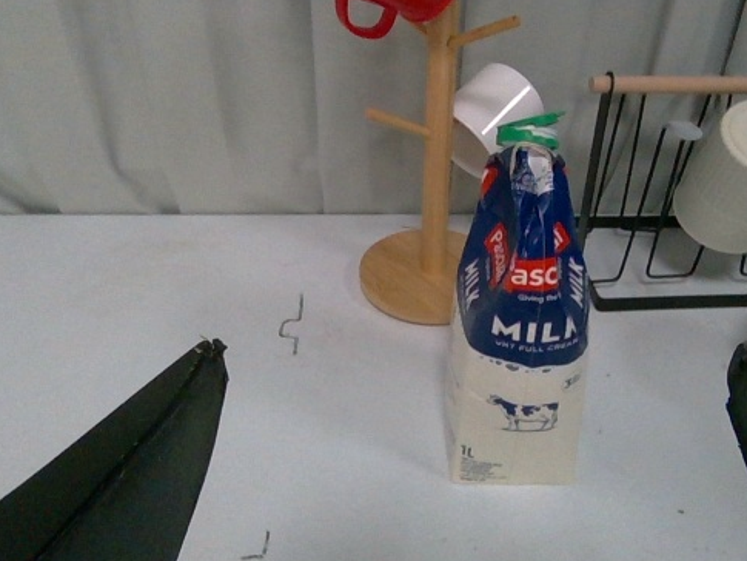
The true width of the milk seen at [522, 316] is 7 cm.
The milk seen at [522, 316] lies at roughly 28 cm from the camera.
